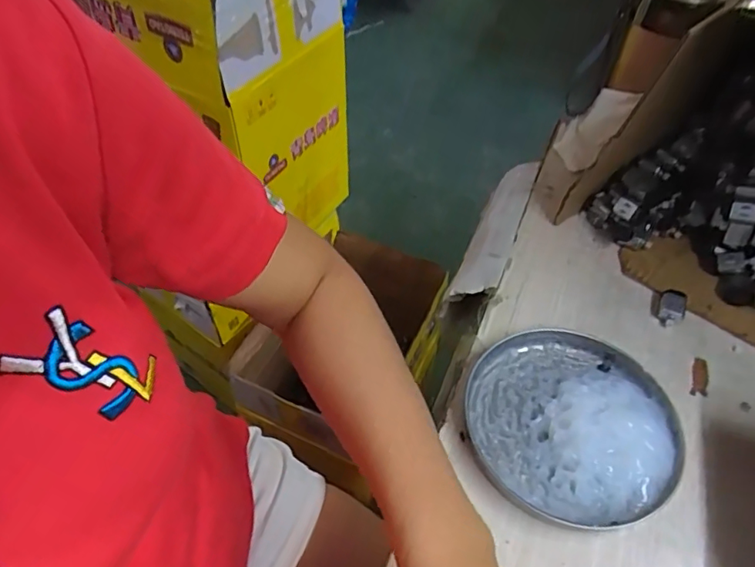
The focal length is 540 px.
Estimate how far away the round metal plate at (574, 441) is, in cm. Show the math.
Edge pixels: (464, 426), (682, 427)
Physical size ≈ 15.4 cm
Size in the image = sqrt((682 - 464)^2 + (427 - 426)^2) = 218 px
Distance = focal length * physical size / size in the image = 540 * 15.4 / 218 = 38.1 cm
